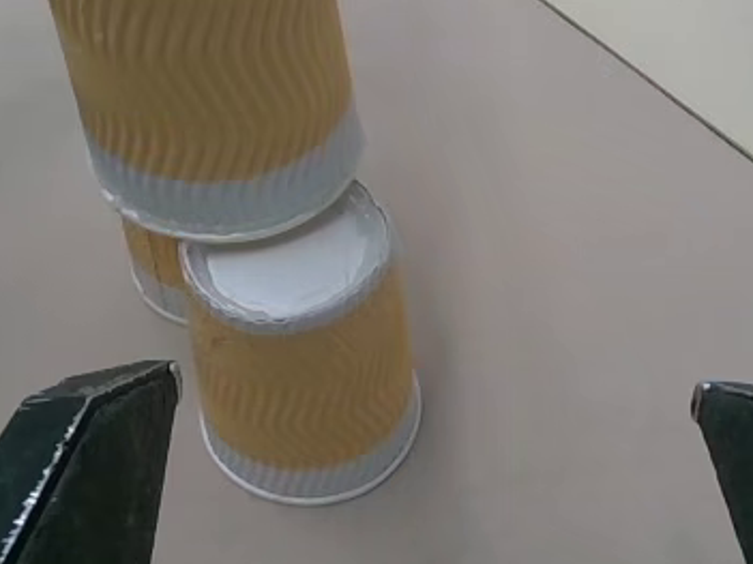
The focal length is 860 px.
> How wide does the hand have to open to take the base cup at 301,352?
5.7 cm
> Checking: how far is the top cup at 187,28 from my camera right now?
15.7 cm
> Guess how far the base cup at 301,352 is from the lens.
20.1 cm
